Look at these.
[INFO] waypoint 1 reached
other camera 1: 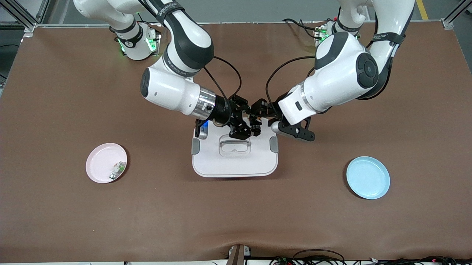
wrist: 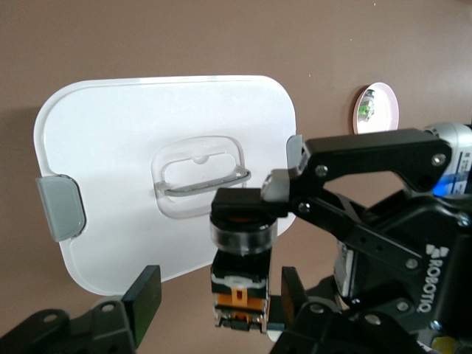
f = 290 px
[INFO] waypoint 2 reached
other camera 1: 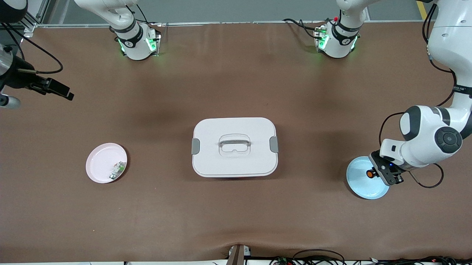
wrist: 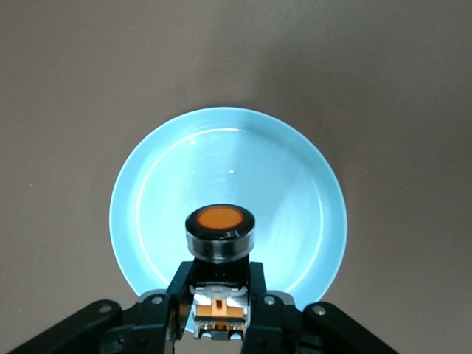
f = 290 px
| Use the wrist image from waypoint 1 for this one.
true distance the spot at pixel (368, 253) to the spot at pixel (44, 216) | 435 mm |
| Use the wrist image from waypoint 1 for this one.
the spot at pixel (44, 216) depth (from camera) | 400 mm |
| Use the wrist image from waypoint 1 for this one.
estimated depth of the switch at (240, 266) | 117 mm |
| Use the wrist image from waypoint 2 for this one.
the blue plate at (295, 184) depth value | 226 mm |
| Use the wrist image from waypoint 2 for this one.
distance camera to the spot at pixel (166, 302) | 116 mm |
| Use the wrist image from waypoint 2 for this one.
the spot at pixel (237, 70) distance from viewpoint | 224 mm |
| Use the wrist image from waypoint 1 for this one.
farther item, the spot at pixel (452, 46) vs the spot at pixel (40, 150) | the spot at pixel (452, 46) |
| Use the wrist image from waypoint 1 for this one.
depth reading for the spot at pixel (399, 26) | 765 mm |
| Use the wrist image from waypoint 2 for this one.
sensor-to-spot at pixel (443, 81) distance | 214 mm |
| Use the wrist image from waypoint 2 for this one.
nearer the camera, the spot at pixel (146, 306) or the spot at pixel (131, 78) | the spot at pixel (146, 306) |
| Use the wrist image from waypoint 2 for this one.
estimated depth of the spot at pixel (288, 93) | 224 mm |
